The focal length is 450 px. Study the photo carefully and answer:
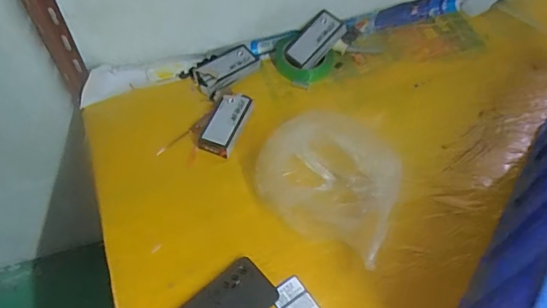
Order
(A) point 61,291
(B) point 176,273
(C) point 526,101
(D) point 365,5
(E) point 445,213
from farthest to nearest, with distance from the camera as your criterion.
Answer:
(A) point 61,291, (D) point 365,5, (C) point 526,101, (E) point 445,213, (B) point 176,273

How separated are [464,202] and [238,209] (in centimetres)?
34.8

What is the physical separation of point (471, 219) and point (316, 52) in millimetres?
380

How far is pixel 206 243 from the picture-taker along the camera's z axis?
2.136ft

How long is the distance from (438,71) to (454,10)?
7.22 inches

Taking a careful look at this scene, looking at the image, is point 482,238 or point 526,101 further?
point 526,101

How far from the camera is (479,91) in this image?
0.806 metres

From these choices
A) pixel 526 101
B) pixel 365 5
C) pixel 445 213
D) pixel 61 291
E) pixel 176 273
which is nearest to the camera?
pixel 176 273

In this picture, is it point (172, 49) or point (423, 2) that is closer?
point (172, 49)

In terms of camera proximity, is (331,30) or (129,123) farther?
(331,30)

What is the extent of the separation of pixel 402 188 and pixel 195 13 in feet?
1.453

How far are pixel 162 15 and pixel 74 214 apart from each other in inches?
29.45

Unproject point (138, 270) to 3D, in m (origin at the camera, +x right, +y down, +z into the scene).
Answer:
(-0.186, 0.160, 0.625)

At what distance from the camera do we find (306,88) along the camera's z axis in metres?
0.823

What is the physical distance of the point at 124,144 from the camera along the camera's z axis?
0.710 meters

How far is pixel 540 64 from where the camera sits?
830 mm

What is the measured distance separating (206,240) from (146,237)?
8.3 cm

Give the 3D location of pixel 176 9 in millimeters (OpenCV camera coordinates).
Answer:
(-157, -233, 731)

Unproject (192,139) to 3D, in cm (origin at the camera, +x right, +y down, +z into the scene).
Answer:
(-13.3, -2.5, 75.1)

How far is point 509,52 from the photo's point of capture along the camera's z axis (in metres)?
0.848

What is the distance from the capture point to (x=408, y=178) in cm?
73.2

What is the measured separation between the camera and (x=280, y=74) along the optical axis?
2.722ft

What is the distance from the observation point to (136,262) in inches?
24.77
